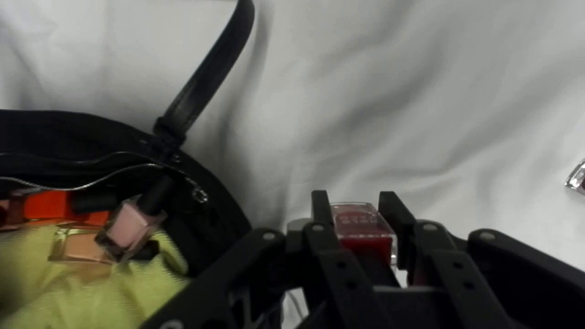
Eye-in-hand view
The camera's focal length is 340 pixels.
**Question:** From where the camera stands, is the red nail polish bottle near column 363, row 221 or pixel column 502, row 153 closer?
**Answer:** The red nail polish bottle near column 363, row 221

